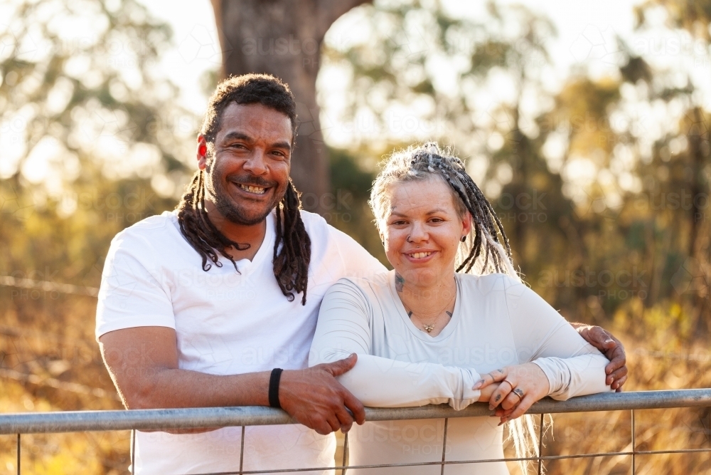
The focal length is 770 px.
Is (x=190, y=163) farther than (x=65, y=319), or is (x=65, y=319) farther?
(x=190, y=163)

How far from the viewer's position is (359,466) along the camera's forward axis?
2.49 meters

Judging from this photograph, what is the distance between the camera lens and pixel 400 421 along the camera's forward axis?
261 centimetres

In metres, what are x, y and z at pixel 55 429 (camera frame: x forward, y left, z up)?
(1.84, 0.72, -0.46)

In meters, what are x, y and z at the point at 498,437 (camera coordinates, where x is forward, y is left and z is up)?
(2.66, -0.49, -0.69)

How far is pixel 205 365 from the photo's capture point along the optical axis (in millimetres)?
2613

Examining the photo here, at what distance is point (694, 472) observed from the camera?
4621mm

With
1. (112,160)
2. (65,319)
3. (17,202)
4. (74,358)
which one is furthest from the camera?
(112,160)

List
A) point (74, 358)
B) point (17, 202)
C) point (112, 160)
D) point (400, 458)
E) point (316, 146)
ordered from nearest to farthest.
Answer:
1. point (400, 458)
2. point (316, 146)
3. point (74, 358)
4. point (17, 202)
5. point (112, 160)

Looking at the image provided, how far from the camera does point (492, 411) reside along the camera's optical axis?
7.63 feet

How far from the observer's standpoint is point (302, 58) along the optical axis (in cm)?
597

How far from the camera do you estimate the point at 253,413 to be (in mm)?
2043

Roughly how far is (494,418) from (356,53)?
23825 millimetres

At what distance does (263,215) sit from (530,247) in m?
22.6

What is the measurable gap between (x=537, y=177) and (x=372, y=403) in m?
23.2

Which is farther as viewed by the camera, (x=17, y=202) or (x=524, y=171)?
(x=524, y=171)

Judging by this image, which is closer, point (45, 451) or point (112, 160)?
point (45, 451)

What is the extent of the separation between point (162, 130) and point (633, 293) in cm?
1654

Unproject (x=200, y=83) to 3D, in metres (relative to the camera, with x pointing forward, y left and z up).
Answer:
(22.38, 4.51, 4.46)

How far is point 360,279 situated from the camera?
281cm

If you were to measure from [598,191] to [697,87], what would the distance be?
6.44m

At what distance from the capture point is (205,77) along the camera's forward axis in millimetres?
22703

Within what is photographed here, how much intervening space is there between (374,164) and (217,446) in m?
21.3
